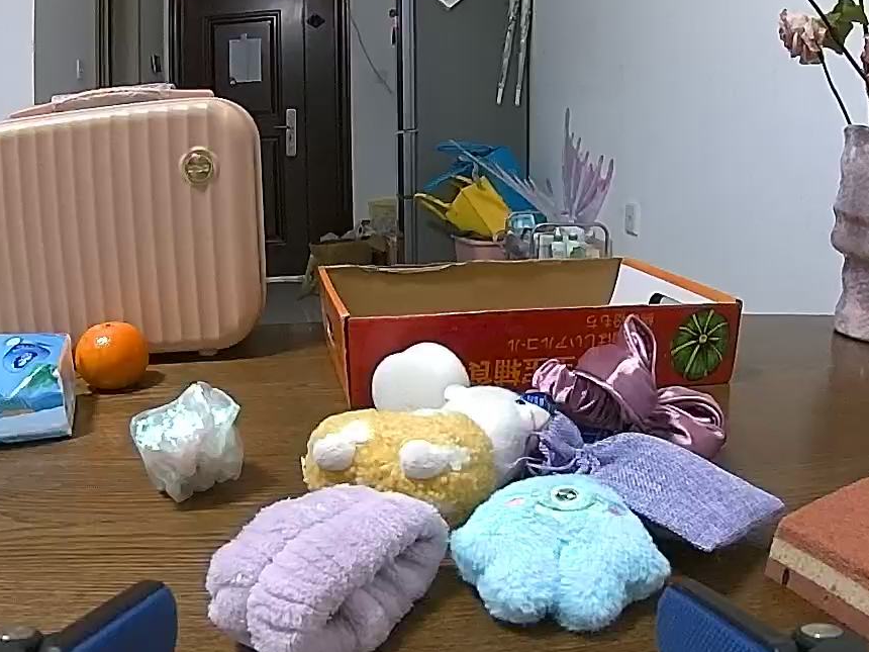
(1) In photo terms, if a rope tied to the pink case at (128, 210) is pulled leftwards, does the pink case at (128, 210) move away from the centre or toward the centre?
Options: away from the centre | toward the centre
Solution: away from the centre
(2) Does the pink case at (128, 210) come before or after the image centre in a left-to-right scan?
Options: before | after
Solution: before
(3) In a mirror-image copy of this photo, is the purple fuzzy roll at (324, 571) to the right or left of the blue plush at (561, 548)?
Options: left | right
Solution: right
